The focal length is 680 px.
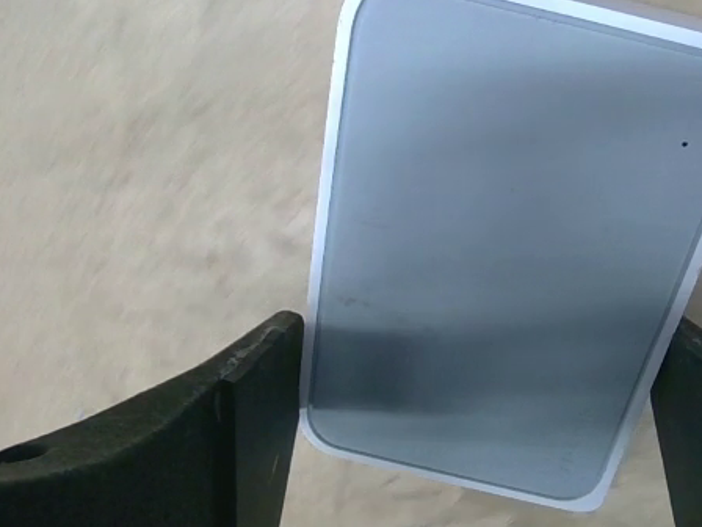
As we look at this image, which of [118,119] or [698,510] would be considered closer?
[698,510]

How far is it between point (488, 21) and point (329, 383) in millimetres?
83

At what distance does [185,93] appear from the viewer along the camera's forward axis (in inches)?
6.10

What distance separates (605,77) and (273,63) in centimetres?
7.0

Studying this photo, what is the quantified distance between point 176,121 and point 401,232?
0.061 m

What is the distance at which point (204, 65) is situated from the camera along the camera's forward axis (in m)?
0.150

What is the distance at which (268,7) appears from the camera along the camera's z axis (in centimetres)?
14.0

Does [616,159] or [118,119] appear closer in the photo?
[616,159]

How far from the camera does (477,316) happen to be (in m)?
0.134

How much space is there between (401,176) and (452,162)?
0.010 m

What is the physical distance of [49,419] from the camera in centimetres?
22.0

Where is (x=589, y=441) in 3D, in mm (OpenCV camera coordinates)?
(51, 38, 139)

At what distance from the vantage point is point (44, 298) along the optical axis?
0.647 ft

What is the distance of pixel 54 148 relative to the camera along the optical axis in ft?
0.569

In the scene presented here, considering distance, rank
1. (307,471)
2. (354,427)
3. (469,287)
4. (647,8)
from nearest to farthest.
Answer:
(647,8) < (469,287) < (354,427) < (307,471)

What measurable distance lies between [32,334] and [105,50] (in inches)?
3.45

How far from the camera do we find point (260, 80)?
0.484 feet

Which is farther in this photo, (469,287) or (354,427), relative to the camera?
(354,427)

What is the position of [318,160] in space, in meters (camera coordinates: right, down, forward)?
(-0.006, -0.022, 0.151)

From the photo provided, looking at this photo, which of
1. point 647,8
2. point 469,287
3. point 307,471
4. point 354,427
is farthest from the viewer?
point 307,471

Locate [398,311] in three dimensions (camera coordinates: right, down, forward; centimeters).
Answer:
(1.0, 1.0, 13.9)

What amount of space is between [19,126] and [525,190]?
0.399ft

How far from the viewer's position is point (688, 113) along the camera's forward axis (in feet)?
0.339
